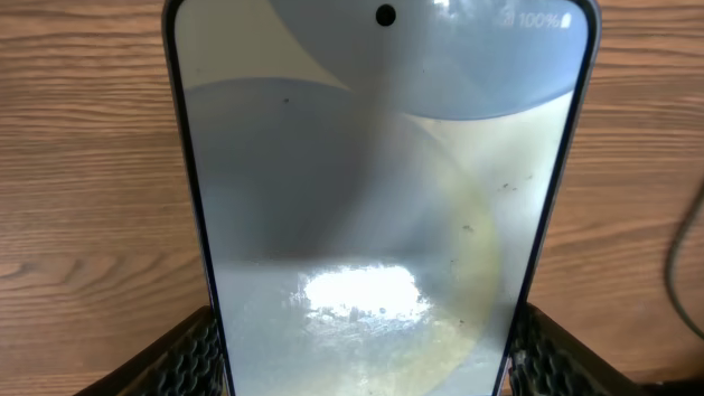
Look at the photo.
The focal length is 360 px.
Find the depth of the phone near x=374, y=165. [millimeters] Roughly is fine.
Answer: about 77 millimeters
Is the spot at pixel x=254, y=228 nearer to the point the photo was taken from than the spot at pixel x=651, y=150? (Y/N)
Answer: Y
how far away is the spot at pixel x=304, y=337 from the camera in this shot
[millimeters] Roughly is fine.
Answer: about 94 millimeters
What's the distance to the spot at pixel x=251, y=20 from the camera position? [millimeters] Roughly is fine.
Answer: about 65 millimeters
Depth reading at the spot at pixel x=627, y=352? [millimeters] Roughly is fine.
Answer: about 356 millimeters
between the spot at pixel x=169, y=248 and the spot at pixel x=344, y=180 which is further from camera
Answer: the spot at pixel x=169, y=248
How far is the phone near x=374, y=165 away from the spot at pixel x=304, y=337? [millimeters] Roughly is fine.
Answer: about 50 millimeters
